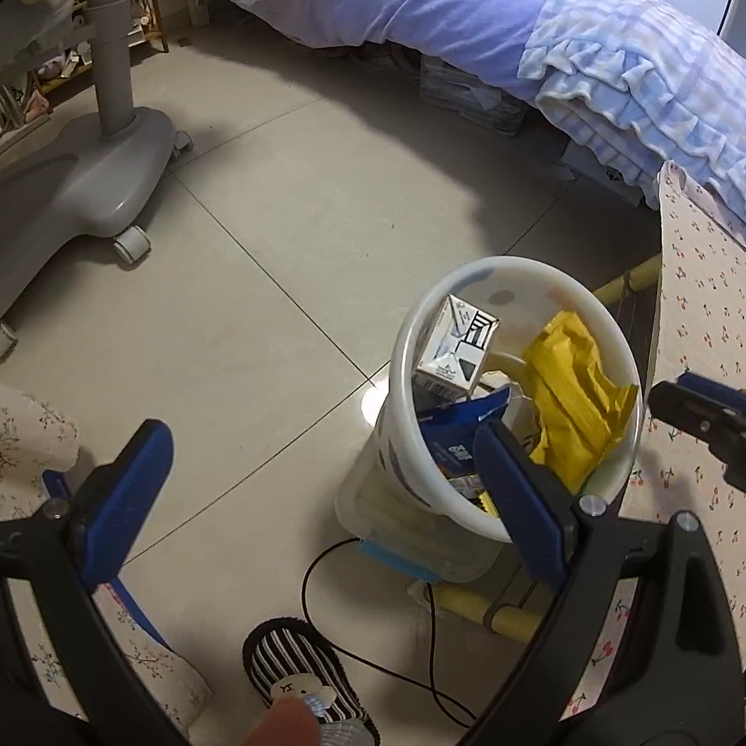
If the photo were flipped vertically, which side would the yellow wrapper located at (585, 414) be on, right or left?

right

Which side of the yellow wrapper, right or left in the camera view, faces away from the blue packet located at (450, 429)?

right

